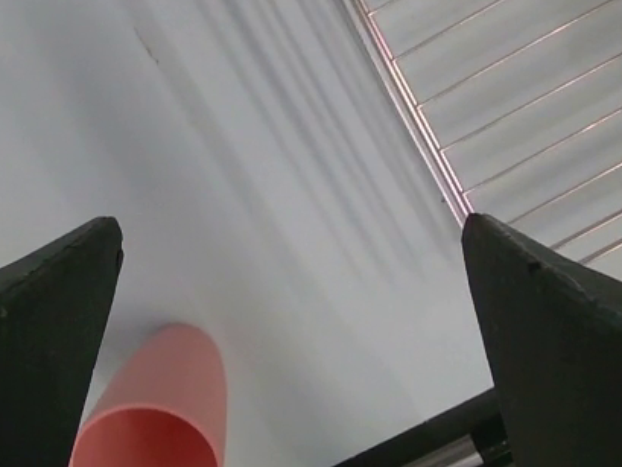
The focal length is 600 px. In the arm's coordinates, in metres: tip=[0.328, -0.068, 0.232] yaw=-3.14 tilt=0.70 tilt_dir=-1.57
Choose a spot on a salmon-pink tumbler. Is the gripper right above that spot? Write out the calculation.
Salmon-pink tumbler: at (148, 454)
Spot straight below the gripper: (294, 123)
Gap right in the picture: about -0.085 m
Gap up in the picture: about -0.183 m
Picture right, in the arm's axes = (cos(yaw), sin(yaw)) = (cos(-3.14), sin(-3.14)) = (-1.000, -0.002)
Picture up, in the arm's axes = (-sin(yaw), cos(yaw)) = (0.002, -1.000)
Move = gap right * picture right + gap up * picture up = -0.085 * (-1.000, -0.002) + (-0.183) * (0.002, -1.000) = (0.085, 0.183) m
New position = tip + move = (0.328, -0.068) + (0.085, 0.183) = (0.413, 0.115) m
Length of the move = sqrt(0.085^2 + 0.183^2) = 0.202 m
Lined up (within 0.02 m)? 0.202 >= 0.02, so no
